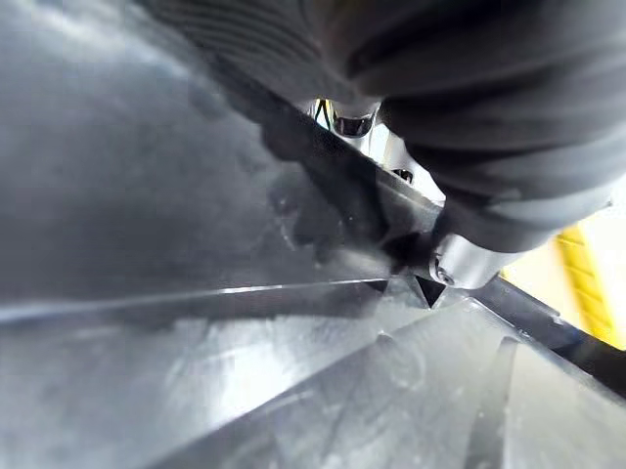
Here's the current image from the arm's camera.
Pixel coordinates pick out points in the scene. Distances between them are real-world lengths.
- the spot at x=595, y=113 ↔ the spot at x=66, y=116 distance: 0.083 metres
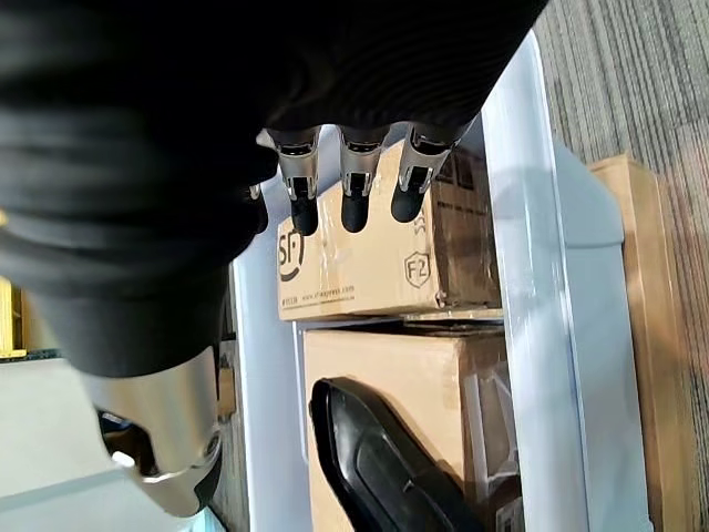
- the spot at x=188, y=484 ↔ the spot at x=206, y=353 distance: 0.035 metres
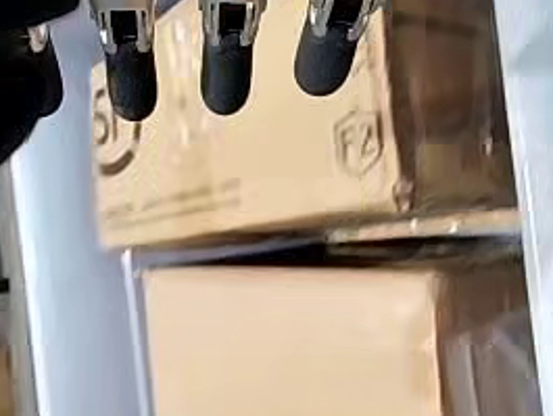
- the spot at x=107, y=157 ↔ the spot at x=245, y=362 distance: 0.160 metres
